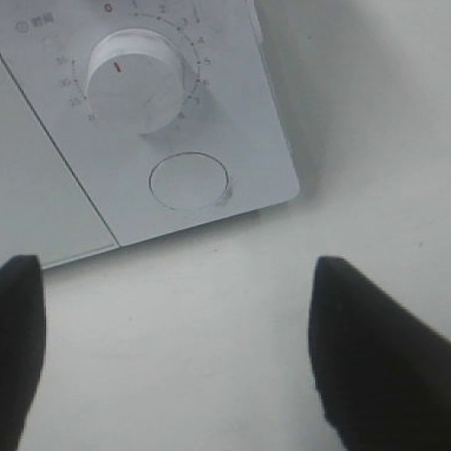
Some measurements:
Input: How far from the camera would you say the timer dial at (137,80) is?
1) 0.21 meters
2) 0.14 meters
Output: 1
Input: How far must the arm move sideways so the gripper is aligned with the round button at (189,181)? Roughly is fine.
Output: Right: 0.01 meters.
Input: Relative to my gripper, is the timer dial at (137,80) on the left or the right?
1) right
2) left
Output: 2
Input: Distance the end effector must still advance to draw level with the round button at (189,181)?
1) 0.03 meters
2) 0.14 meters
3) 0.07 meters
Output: 2
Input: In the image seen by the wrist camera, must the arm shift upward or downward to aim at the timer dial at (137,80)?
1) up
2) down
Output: 1
